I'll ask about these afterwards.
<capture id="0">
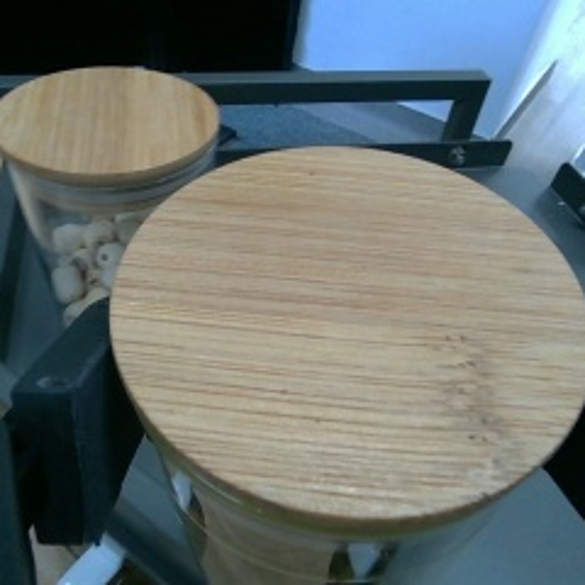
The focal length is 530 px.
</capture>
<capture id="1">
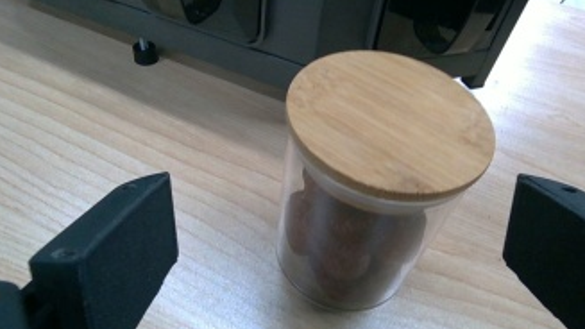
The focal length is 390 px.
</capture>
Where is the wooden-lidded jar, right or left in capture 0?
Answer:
left
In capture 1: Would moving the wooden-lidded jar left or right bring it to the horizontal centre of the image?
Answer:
left
